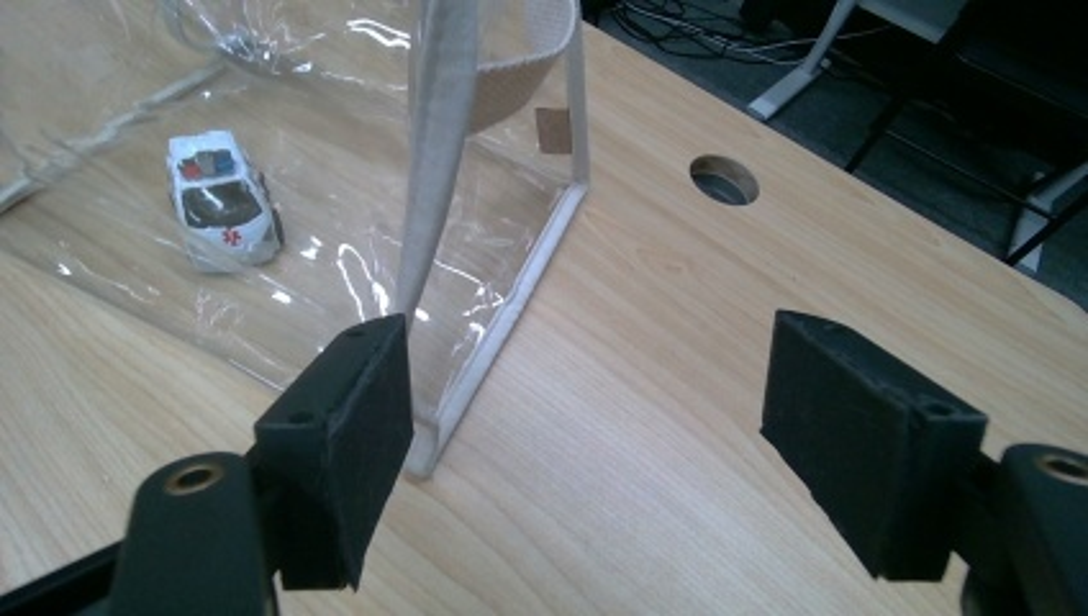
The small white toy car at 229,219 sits 25.2 cm from the camera.
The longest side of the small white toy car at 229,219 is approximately 6.2 cm.
